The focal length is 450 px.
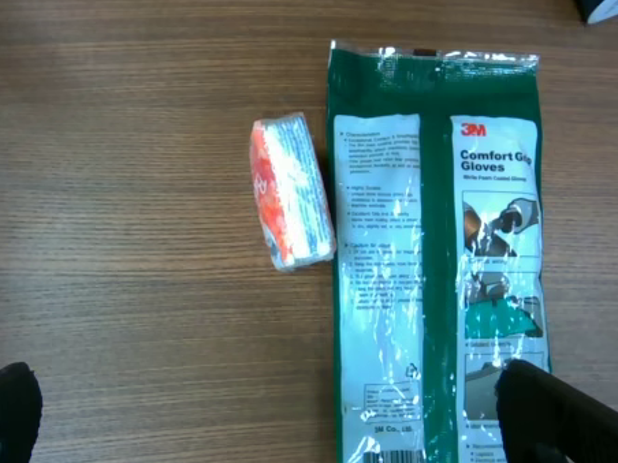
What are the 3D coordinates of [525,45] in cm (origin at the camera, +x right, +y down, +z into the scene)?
(14.3, -12.3, 30.4)

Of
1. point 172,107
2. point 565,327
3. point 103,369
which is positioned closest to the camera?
point 103,369

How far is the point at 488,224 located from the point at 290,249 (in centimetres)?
12.9

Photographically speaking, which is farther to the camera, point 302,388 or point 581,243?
point 581,243

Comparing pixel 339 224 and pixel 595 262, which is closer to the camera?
pixel 339 224

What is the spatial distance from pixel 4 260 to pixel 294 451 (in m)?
0.194

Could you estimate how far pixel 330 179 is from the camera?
0.263 metres

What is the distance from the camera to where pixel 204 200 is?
0.255 m

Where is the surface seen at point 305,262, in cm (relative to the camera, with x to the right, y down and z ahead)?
(-0.2, 1.5, 21.4)

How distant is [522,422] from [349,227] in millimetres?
180

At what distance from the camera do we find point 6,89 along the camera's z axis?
0.238 metres

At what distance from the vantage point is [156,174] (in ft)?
0.822

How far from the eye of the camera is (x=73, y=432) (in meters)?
0.229

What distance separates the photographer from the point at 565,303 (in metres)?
0.293

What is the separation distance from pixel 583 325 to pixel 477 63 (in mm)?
180

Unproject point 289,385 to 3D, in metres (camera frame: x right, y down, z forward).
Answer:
(-0.012, 0.089, 0.254)

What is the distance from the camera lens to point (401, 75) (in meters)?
0.281

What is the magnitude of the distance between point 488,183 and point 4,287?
28.2 centimetres

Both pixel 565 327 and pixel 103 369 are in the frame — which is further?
pixel 565 327

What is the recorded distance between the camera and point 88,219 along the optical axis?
241 mm

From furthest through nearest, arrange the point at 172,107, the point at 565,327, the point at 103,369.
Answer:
1. the point at 565,327
2. the point at 172,107
3. the point at 103,369

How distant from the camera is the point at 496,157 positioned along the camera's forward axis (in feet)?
0.899

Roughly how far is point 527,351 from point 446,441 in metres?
0.070
